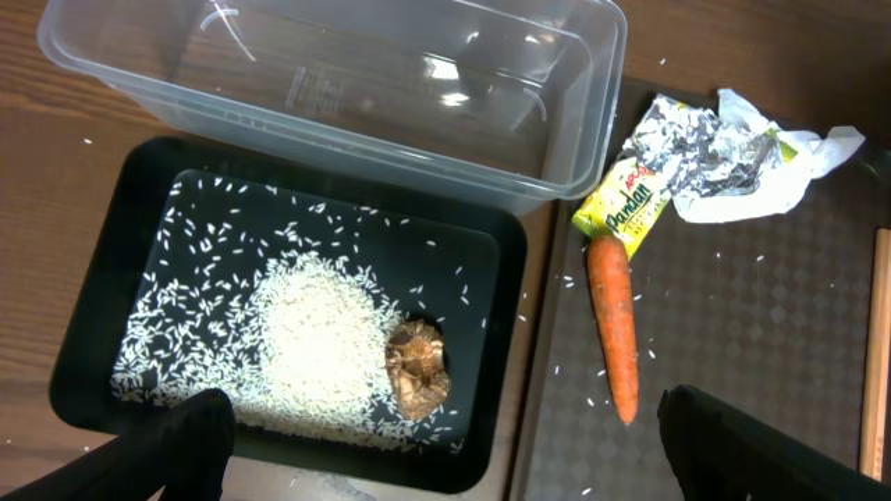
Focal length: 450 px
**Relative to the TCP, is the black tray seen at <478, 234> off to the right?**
yes

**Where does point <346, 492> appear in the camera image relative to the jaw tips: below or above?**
below

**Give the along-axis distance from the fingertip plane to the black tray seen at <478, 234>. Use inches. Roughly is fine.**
10 inches

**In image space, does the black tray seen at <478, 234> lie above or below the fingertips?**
above

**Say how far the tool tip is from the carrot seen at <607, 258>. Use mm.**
254 millimeters

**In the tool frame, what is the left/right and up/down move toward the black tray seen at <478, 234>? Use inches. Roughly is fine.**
right: 1 inch, down: 3 inches

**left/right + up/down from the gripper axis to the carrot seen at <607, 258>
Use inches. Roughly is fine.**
right: 4 inches and down: 3 inches

